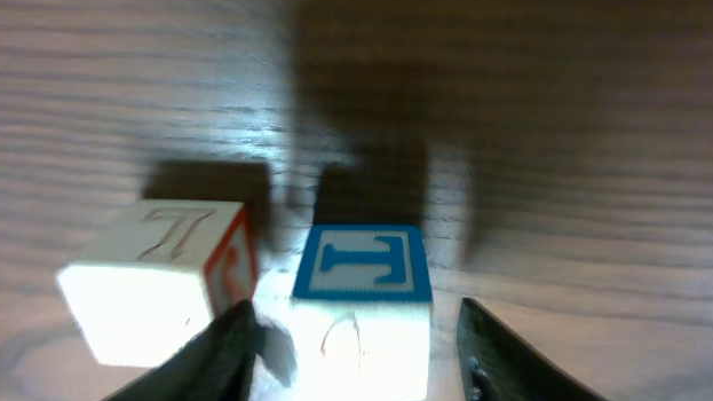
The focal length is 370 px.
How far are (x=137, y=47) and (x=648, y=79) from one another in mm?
113

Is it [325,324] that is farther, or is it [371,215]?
[371,215]

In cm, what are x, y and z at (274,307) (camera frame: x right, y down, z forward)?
(-2.6, 3.4, 11.8)

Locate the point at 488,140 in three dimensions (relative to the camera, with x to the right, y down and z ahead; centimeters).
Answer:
(3.1, -1.4, 8.8)

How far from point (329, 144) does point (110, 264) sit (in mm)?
55

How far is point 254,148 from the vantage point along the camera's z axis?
0.303 feet

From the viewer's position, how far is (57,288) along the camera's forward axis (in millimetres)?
120

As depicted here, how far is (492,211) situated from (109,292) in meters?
0.093

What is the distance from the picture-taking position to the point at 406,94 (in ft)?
0.276

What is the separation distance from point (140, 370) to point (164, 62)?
0.387 feet

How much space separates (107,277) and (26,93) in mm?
52

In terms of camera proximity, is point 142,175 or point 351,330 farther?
point 142,175

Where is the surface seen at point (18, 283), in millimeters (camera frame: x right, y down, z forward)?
(-112, 27, 120)

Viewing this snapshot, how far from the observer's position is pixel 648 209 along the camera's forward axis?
94 mm

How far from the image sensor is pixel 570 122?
0.279 ft

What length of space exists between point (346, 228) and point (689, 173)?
84 mm

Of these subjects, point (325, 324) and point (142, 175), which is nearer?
point (325, 324)

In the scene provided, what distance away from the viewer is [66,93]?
8.8 cm

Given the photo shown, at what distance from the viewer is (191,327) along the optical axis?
8.4cm

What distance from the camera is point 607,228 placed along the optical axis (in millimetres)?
98

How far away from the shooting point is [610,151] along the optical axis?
8.8cm
